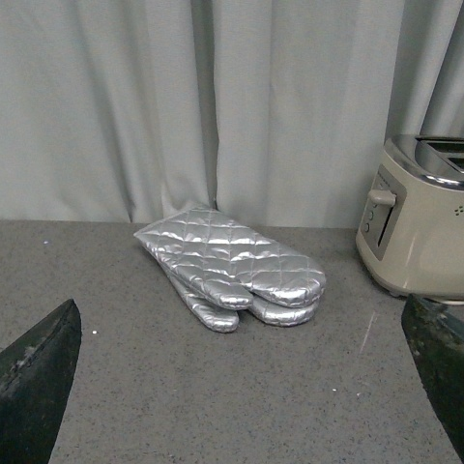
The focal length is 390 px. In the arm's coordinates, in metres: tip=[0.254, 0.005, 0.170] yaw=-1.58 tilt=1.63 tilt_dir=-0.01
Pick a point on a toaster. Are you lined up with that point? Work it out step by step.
Toaster: pixel (438, 217)
Spot straight below the gripper: below the image
Error right in the image ≈ 0.272 m
Error up in the image ≈ 0.329 m
Image right, in the arm's axes = (cos(yaw), sin(yaw)) = (cos(-1.58), sin(-1.58)) = (-0.009, -1.000)
Image up, in the arm's axes = (-sin(yaw), cos(yaw)) = (1.000, -0.009)
Move = error right · image right + error up · image up = 0.272 · (-0.009, -1.000) + 0.329 · (1.000, -0.009) = (0.327, -0.275) m
New position = tip + move = (0.254, 0.005) + (0.327, -0.275) = (0.581, -0.270) m
Distance to move = √(0.327² + (-0.275)²) = 0.427 m
Lined up (within 0.02 m)? 0.427 ≥ 0.02, so no
